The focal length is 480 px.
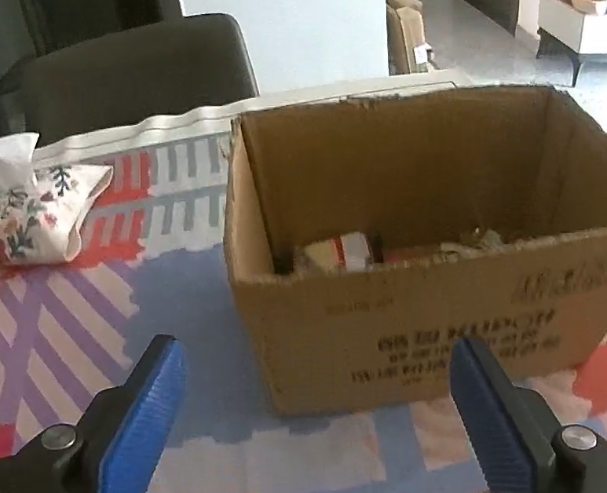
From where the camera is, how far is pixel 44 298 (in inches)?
16.47

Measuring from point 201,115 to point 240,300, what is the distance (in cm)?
46.8

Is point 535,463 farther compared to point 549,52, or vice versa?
point 549,52

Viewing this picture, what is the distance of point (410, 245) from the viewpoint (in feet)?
1.308

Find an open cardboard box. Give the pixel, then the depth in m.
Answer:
(450, 314), 0.234 m

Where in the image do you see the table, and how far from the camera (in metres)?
(10, 361), 0.369 metres

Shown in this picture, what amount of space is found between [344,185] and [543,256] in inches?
6.85

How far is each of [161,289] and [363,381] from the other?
21.4cm

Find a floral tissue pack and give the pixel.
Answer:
(22,216)

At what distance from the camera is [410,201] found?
0.366 m

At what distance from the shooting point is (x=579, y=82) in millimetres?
2007

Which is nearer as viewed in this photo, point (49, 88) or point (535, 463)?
point (535, 463)

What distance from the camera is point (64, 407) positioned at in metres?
0.336

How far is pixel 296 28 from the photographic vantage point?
1.318 meters

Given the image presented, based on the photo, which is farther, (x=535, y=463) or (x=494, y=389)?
(x=494, y=389)

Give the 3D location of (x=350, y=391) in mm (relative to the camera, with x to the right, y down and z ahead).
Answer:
(29, 90, 288)

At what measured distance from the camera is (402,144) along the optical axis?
12.95 inches

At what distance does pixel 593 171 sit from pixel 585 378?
149 millimetres

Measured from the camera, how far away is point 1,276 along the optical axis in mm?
446

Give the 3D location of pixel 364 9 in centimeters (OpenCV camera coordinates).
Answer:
(17.9, -70.3, 130.3)
